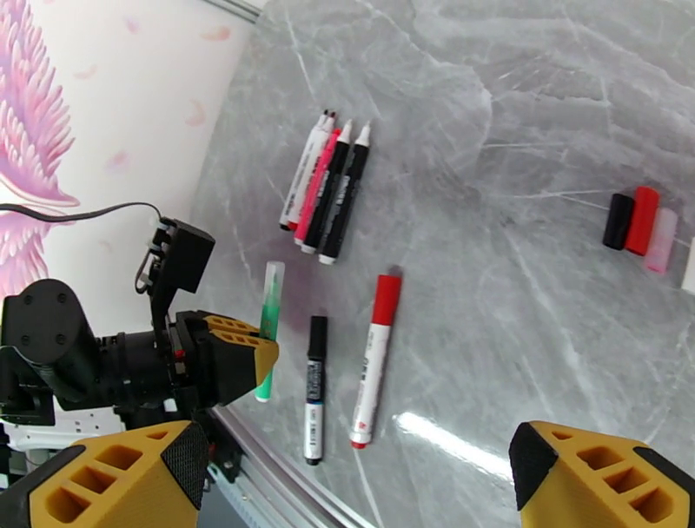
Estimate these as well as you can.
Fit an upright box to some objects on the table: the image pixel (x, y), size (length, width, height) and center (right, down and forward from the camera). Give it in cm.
red and white marker: [388, 288]; [14.2, 1.4, 1.6]; [2.3, 8.0, 28.0] cm

